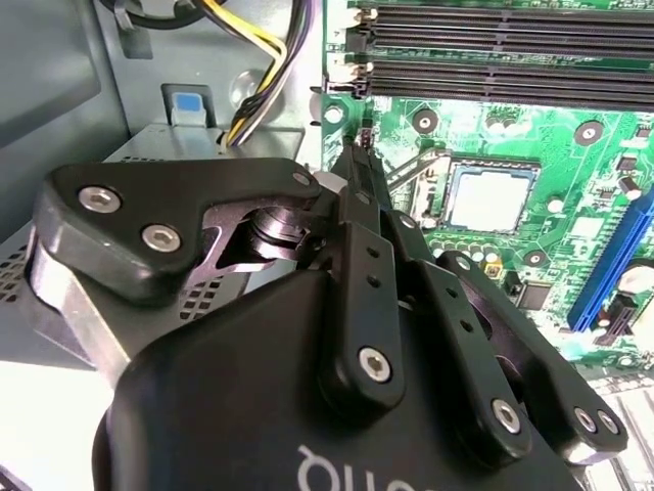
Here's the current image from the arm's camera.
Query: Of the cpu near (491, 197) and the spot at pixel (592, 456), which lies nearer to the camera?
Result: The spot at pixel (592, 456)
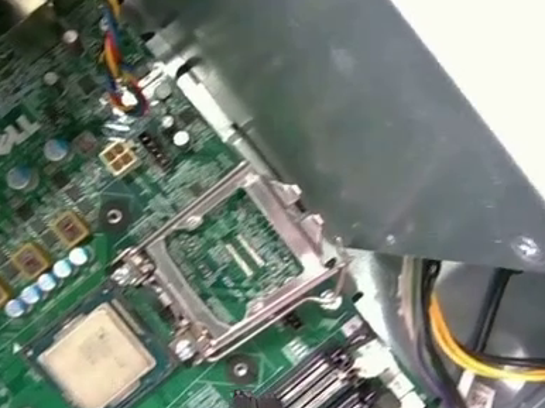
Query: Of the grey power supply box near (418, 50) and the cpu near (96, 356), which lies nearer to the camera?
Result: The grey power supply box
